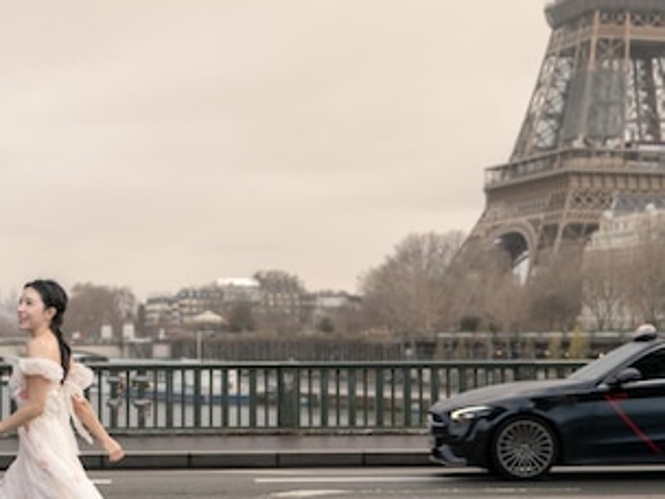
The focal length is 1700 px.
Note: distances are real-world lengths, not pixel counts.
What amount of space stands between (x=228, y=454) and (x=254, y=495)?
3.69m

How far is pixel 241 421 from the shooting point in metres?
22.1

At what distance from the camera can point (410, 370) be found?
21.9m

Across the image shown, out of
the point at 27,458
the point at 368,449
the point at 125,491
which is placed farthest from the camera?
the point at 368,449

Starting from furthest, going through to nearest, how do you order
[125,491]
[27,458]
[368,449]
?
[368,449], [125,491], [27,458]

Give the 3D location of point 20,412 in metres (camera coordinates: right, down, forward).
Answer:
(-1.42, 0.74, 7.66)

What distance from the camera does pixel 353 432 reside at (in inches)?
849

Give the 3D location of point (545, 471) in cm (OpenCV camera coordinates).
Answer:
(206, 214, 1648)

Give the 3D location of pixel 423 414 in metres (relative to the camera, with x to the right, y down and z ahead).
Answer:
(1.21, 2.21, 22.79)

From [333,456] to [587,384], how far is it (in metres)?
3.19

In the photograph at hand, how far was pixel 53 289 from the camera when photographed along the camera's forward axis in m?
7.89

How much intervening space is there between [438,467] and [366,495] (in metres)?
3.28

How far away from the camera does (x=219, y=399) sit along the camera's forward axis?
22755 mm

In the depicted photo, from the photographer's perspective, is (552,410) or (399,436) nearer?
(552,410)

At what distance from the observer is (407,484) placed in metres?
15.8

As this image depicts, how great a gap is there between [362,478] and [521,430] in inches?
64.2

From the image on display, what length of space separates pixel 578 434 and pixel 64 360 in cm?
921

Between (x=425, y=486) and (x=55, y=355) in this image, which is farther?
(x=425, y=486)

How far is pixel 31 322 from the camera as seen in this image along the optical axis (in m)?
7.76

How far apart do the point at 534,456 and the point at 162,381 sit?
6.99 meters

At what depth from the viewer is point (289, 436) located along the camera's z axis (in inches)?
835

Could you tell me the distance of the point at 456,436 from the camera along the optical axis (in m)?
16.4
